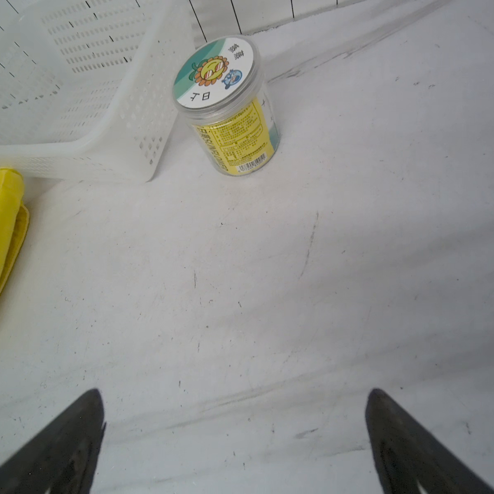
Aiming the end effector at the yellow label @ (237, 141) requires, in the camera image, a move up.
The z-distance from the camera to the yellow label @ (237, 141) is 25 cm.
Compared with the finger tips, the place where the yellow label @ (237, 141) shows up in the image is higher.
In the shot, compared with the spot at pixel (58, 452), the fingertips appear higher.
